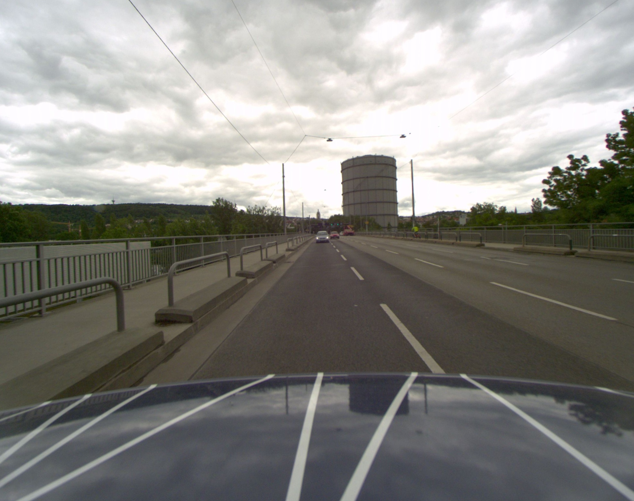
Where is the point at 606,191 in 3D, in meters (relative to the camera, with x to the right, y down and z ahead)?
(15.47, -3.15, 14.49)

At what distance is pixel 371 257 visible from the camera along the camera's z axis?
15806 millimetres

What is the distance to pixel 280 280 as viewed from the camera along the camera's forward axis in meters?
9.65

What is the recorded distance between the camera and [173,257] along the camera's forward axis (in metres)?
9.49

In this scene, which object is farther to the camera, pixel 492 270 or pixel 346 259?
pixel 346 259

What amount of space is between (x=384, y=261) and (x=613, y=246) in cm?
1065

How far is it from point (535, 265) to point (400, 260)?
5.43 m

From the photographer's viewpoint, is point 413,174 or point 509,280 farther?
point 413,174

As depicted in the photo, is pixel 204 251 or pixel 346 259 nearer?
pixel 204 251

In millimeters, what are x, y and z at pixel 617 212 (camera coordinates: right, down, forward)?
(14735, -1862, 13382)

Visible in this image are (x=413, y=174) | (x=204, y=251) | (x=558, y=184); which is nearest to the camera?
(x=204, y=251)

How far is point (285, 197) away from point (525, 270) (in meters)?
35.8

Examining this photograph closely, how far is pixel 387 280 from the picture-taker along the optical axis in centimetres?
914

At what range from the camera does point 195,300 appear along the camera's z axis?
226 inches

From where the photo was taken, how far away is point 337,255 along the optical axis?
59.9ft

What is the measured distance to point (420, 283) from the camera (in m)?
8.38

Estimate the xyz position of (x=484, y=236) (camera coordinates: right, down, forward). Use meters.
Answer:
(14.18, -1.25, 23.34)

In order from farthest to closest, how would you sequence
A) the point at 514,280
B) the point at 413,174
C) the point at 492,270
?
1. the point at 413,174
2. the point at 492,270
3. the point at 514,280

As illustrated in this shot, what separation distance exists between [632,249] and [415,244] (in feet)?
53.0

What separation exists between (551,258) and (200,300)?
15047 mm

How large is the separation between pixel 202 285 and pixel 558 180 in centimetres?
2129

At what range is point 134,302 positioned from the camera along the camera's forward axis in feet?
21.5

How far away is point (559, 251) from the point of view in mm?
14948
